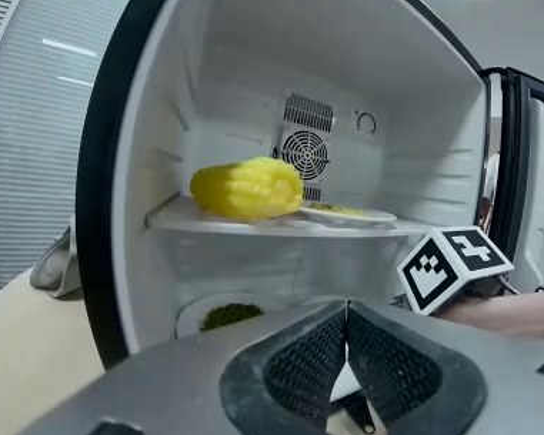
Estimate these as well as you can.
the point at (154, 207) range from camera ... 16.5 centimetres
the point at (434, 24) range from camera ... 13.0 centimetres
the point at (396, 77) range from camera ... 24.0 centimetres
the point at (453, 72) range from camera ... 17.6 centimetres
the point at (381, 320) range from camera ... 7.7 centimetres
the point at (330, 67) range from camera ... 26.5 centimetres
the point at (310, 126) observed depth ... 32.9 centimetres
